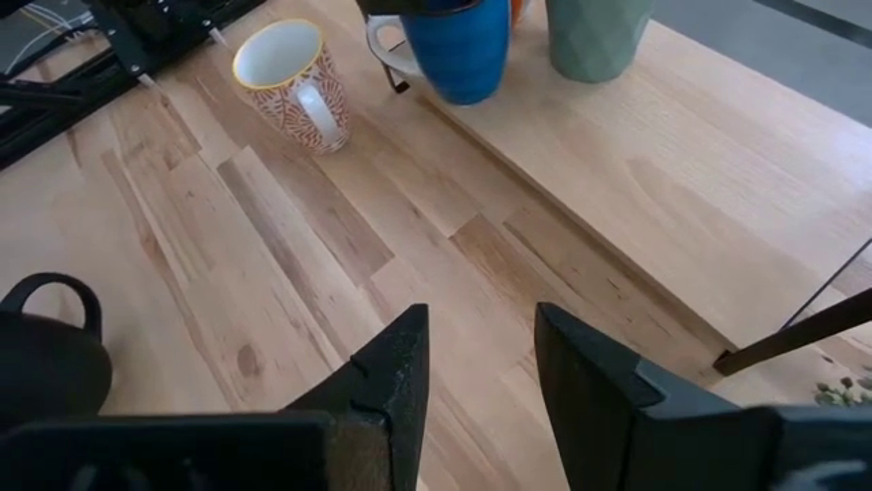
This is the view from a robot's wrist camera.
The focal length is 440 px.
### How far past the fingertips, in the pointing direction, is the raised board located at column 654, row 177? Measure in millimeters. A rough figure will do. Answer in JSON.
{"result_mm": 232}

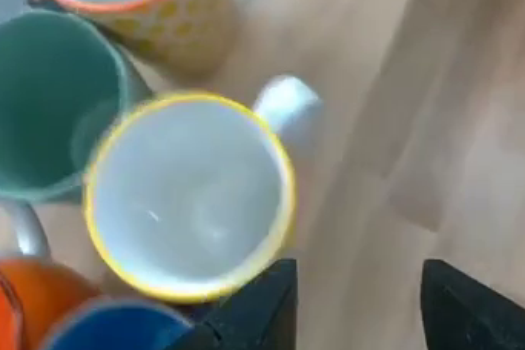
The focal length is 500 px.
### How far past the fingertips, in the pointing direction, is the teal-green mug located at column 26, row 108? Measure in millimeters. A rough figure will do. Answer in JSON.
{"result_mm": 163}

